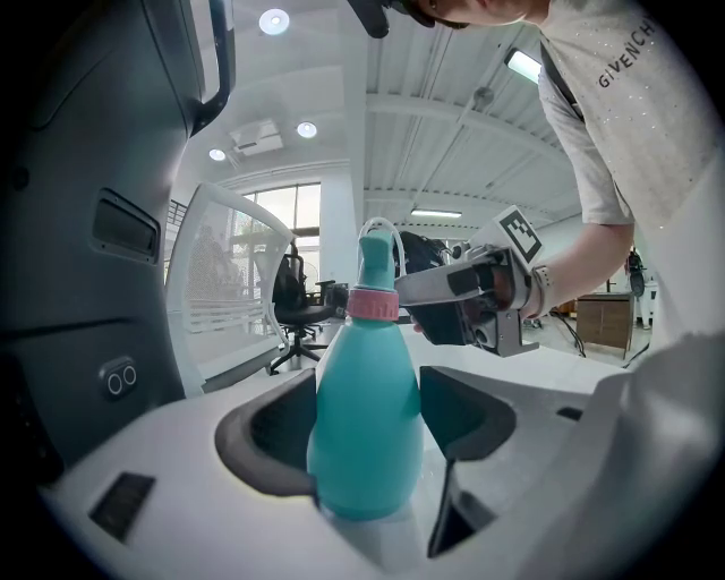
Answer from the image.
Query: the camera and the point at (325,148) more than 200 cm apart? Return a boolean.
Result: True
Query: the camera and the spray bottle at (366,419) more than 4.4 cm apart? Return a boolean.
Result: True
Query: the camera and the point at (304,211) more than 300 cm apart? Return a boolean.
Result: True
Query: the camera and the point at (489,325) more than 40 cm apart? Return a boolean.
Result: False
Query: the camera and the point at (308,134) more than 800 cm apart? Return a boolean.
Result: False
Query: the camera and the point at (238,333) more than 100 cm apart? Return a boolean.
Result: False
